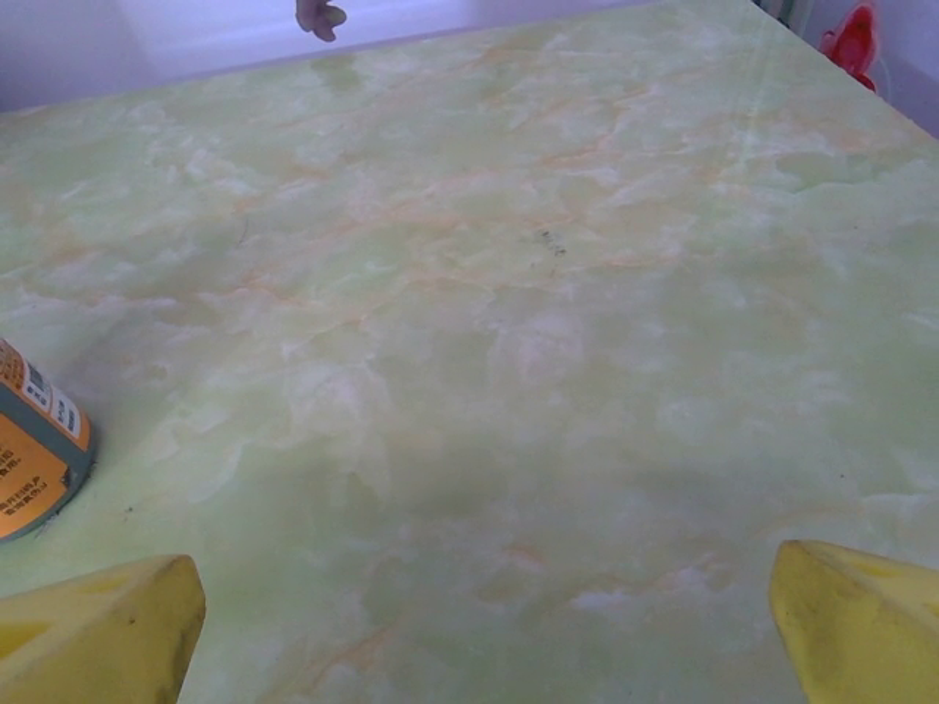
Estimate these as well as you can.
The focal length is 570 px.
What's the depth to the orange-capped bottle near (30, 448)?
The camera is 16.2 centimetres from the orange-capped bottle near (30, 448).

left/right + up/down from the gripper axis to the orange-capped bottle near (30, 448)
To center the orange-capped bottle near (30, 448) on the tool axis, the gripper moves 12.9 centimetres left and 2.1 centimetres down.

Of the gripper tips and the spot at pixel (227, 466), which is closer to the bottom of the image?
The gripper tips are nearer the bottom of the image than the spot at pixel (227, 466).

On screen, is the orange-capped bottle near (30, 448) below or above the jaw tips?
The orange-capped bottle near (30, 448) appears above the jaw tips in the picture.

